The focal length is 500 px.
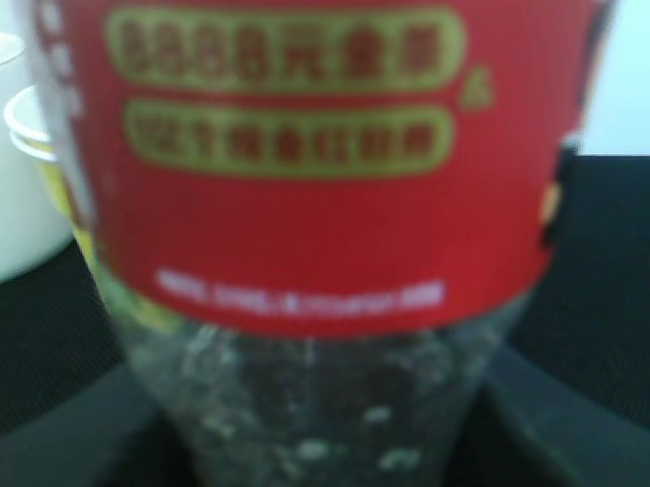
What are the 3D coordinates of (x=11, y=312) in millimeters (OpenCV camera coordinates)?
(-100, 28, 159)

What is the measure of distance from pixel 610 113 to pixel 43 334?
0.292m

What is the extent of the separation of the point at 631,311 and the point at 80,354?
0.173m

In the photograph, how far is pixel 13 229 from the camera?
0.181m

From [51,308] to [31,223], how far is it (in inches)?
1.68

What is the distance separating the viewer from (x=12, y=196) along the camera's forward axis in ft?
0.598

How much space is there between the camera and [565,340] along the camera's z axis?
0.512 ft

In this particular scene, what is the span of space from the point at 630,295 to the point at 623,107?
15.5 centimetres

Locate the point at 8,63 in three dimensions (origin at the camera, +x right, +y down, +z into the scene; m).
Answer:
(-0.118, -0.060, 0.185)

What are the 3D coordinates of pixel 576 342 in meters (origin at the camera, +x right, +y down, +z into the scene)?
(0.077, 0.036, 0.156)

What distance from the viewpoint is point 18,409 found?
0.132 metres

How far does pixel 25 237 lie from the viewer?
183 millimetres

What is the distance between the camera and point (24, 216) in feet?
0.605

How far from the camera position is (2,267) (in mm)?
172

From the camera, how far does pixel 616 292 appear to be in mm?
173

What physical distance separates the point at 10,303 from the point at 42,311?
0.012 m

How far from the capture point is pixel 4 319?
0.157 m
